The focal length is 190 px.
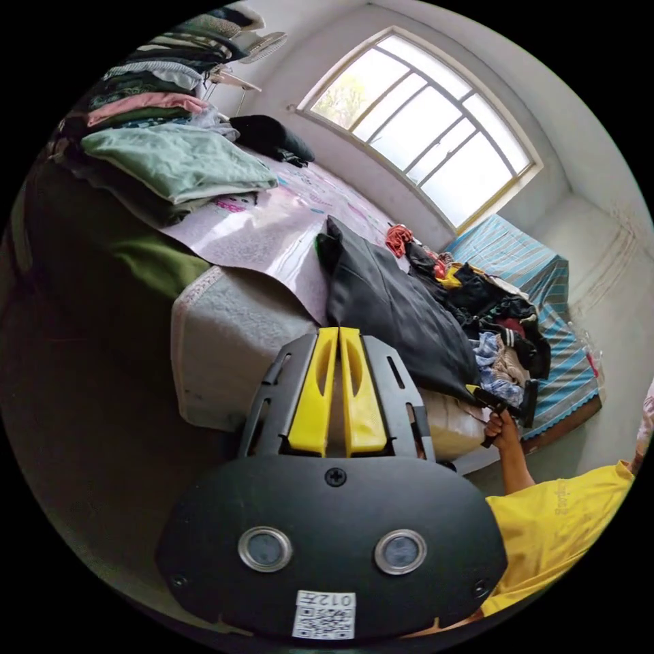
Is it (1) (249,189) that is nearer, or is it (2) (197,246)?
(2) (197,246)

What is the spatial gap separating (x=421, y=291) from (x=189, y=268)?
2.314ft

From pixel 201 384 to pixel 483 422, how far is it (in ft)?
2.788

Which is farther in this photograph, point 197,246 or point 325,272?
point 325,272

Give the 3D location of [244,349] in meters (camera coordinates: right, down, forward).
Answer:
(-0.100, 0.020, 0.214)

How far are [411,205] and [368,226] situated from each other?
204.8 centimetres

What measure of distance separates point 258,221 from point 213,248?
0.521 feet

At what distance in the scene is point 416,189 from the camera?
6.983 feet

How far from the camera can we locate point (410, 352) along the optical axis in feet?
0.999

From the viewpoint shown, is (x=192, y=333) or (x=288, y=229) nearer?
(x=192, y=333)

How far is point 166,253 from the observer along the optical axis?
0.609 feet

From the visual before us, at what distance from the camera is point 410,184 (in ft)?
6.844

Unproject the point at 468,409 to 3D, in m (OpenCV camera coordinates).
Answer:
(0.421, 0.229, 0.458)

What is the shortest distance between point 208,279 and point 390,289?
0.327 meters

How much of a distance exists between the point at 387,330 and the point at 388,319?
26mm

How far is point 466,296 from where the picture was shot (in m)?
1.108

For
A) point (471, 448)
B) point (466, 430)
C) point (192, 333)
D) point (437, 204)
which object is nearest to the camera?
point (192, 333)

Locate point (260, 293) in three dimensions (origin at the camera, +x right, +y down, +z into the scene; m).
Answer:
(-0.088, -0.050, 0.236)

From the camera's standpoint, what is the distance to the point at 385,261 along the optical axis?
1.864ft

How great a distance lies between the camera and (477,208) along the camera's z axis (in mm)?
2171

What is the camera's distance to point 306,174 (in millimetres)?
1039

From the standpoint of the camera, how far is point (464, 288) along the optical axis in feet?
3.694

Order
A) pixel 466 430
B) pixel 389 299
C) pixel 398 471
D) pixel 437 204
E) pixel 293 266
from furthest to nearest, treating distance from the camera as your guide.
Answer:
pixel 437 204 > pixel 466 430 > pixel 389 299 > pixel 293 266 > pixel 398 471
